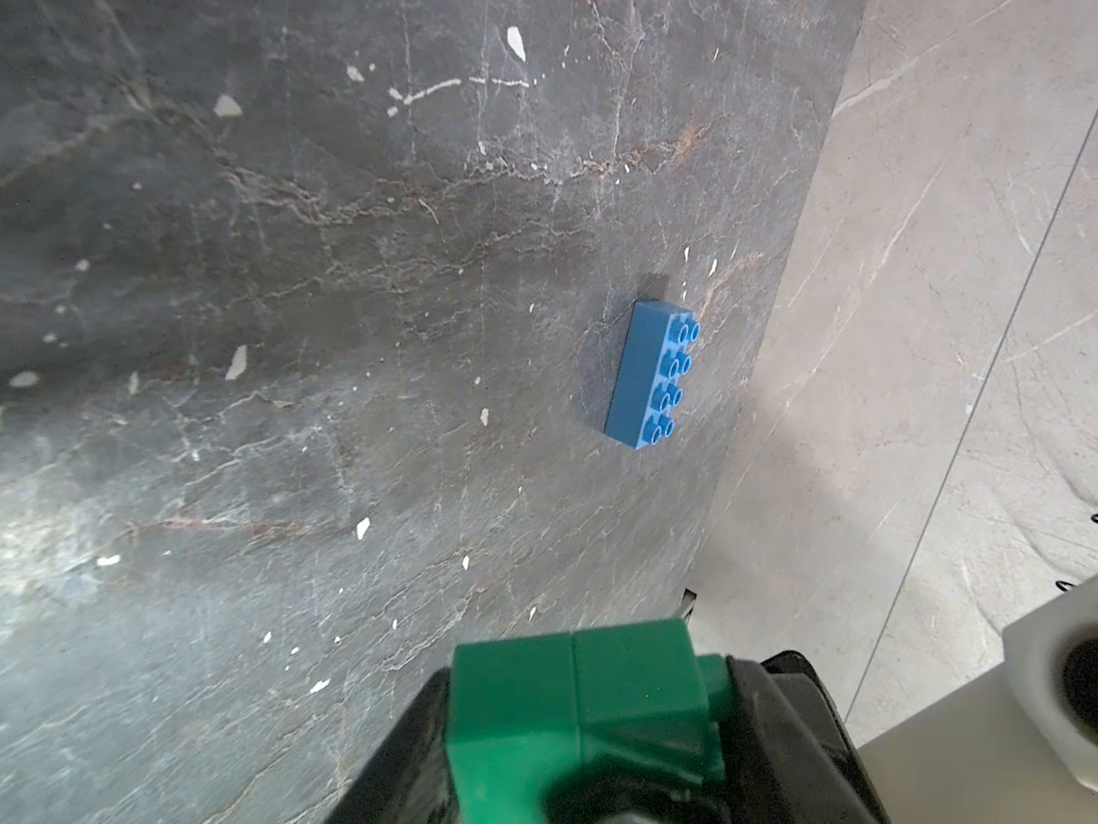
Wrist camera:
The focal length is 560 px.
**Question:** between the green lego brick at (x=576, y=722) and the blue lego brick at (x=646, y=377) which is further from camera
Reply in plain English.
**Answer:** That would be the blue lego brick.

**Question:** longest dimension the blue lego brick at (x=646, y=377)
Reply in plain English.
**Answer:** 2.6 inches.

